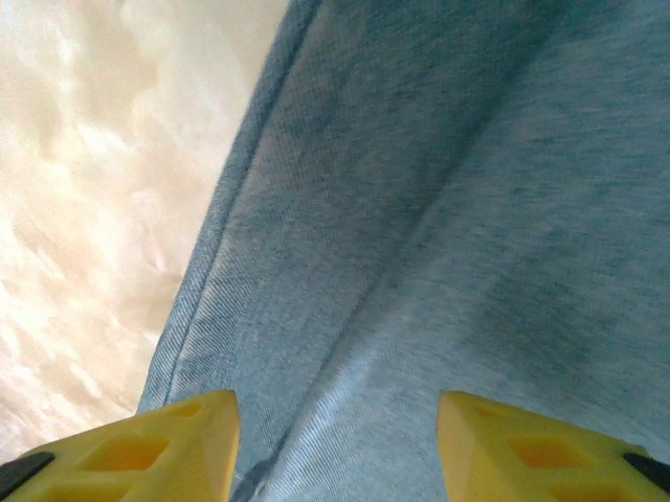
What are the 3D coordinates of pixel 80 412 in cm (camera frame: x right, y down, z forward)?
(-15.9, 9.8, 25.4)

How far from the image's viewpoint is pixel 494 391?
0.117 meters

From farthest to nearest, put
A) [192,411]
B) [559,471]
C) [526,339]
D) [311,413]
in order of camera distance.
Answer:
1. [311,413]
2. [526,339]
3. [192,411]
4. [559,471]

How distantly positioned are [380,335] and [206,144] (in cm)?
7.3

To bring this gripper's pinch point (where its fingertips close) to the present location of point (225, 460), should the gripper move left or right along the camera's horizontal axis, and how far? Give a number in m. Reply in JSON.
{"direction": "left", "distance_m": 0.023}

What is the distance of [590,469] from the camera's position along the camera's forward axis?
0.060 meters

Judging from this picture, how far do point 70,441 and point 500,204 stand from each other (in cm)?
9.3

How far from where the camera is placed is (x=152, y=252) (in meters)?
0.144

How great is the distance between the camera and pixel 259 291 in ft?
0.439

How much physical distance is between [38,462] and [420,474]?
12.9cm

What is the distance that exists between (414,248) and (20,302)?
20.7 cm

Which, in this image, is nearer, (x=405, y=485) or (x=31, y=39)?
(x=31, y=39)

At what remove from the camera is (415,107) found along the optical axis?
0.283ft

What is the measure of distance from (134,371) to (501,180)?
18.6 cm

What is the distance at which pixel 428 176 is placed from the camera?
0.093 m

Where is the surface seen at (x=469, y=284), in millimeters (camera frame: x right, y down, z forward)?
(34, 7, 103)

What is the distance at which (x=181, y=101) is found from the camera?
0.353 feet

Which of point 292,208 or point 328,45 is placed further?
point 292,208

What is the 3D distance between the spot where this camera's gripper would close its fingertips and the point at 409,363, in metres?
0.039

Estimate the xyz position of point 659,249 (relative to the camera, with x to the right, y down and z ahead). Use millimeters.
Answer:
(65, -1, 82)

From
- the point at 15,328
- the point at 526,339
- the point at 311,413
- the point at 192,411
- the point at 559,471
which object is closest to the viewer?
the point at 559,471

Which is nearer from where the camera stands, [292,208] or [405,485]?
[292,208]

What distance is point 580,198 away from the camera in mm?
83

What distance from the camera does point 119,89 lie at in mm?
113

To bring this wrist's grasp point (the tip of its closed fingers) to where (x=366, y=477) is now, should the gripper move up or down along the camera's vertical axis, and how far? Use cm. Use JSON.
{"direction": "down", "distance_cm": 5.5}

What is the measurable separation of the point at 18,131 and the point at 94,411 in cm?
17.6

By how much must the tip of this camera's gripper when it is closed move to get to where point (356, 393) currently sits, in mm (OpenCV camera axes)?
(7, 12, 49)
